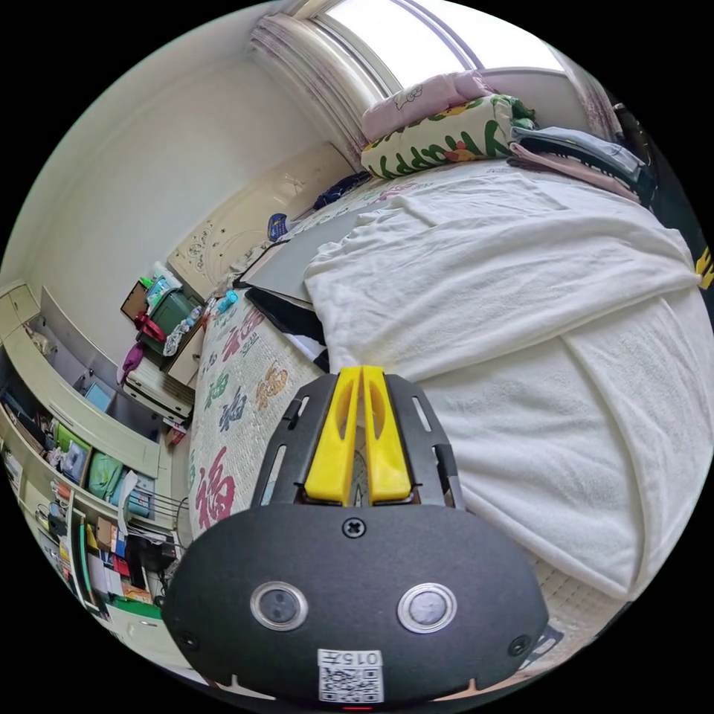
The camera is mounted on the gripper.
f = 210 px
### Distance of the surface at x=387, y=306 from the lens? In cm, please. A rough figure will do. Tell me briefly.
Around 25cm.

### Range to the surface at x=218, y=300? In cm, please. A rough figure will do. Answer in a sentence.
That's 154cm.

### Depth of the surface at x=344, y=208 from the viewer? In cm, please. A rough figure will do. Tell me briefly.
Close to 105cm.

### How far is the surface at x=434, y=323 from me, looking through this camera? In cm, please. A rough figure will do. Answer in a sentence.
That's 20cm.

